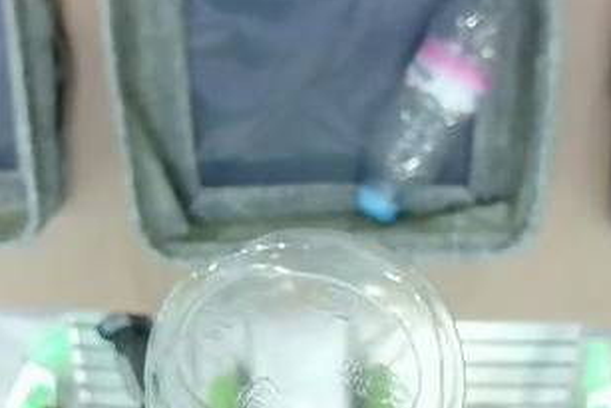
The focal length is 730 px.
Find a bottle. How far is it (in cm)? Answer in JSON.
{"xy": [452, 66], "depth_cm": 45.7}
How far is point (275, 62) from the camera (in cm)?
52.2
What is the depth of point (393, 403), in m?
0.099
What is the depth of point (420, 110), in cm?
47.5
